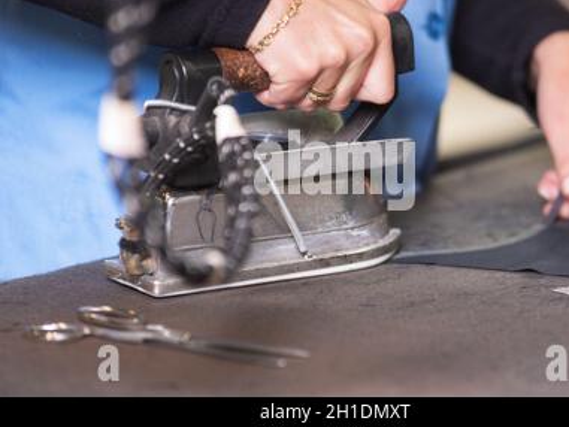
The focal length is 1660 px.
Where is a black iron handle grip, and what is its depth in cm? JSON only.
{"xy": [260, 79], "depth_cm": 116.9}
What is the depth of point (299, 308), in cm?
111.1
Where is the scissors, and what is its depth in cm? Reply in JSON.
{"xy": [157, 336], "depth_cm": 102.4}
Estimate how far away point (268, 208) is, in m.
1.19
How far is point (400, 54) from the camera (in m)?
1.25
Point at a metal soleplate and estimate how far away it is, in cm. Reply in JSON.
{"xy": [263, 273], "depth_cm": 117.6}
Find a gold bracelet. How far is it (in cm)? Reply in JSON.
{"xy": [284, 18], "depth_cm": 115.2}
